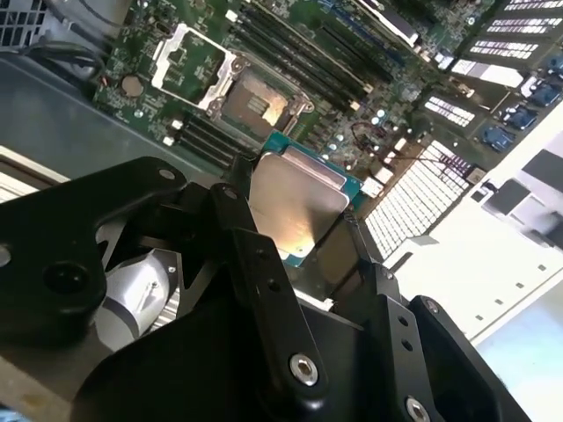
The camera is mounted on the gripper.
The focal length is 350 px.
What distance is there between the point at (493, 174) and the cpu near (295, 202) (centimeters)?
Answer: 18.1 cm
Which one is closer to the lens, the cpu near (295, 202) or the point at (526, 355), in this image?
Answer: The cpu near (295, 202)
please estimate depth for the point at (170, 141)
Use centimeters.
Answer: 35.8 cm
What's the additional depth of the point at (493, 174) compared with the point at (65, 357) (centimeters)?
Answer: 19.1 cm
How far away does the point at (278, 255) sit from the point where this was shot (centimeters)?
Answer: 8.9 cm
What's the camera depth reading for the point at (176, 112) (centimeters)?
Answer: 36.1 cm
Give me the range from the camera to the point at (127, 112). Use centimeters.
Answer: 36.0 cm
